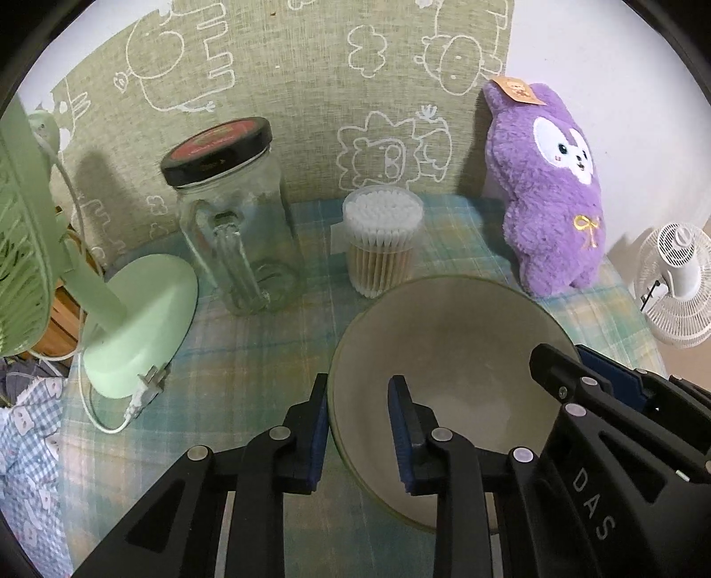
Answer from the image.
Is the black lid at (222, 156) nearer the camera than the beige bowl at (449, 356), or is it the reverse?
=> Looks like the black lid.
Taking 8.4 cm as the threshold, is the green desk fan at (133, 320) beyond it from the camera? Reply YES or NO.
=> YES
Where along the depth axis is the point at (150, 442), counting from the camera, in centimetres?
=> The point at (150, 442) sits about 15.3 cm away.
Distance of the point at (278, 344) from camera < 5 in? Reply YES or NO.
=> NO
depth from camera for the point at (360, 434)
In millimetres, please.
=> Depth: 101 mm.
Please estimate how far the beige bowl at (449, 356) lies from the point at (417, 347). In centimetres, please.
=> approx 2.1 cm
